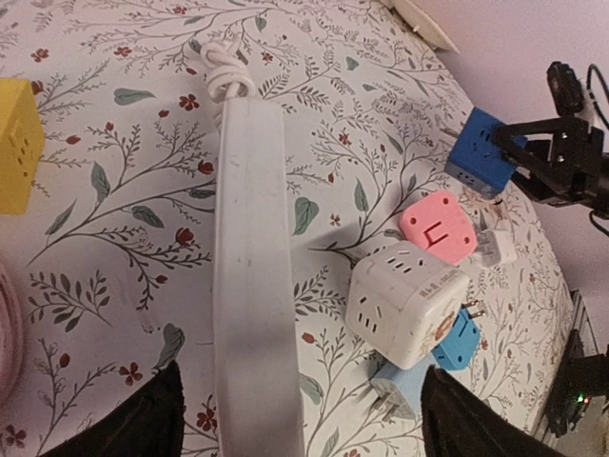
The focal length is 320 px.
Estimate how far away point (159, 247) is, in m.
0.18
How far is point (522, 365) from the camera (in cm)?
30.4
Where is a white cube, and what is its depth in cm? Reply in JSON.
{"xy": [406, 294], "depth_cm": 16.8}
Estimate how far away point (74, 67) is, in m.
0.19
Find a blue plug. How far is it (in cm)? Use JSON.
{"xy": [477, 164], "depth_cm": 24.9}
